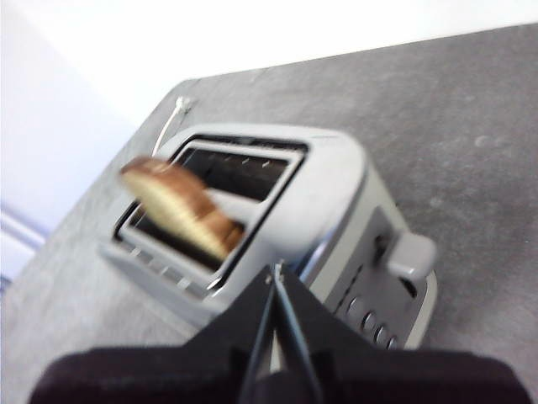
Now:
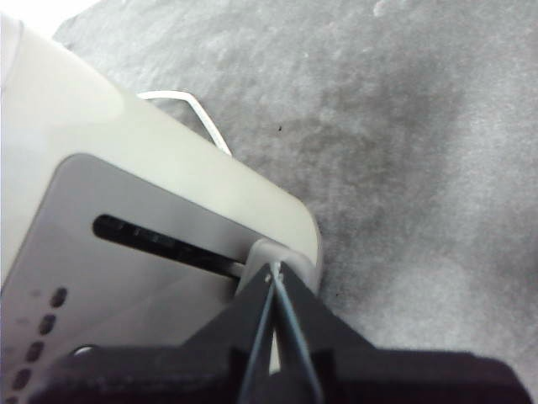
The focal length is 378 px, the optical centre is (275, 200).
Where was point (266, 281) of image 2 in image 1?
on the gripper
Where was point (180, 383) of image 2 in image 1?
on the gripper
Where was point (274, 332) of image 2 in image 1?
on the gripper
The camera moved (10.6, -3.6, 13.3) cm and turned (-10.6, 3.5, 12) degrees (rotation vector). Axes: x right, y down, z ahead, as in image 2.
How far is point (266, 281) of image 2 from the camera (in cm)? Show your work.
In image 1: it moves with the camera, so can't triangulate
Estimated depth: about 11.3 cm
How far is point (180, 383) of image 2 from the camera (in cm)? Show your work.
In image 1: it moves with the camera, so can't triangulate
Estimated depth: about 5.3 cm
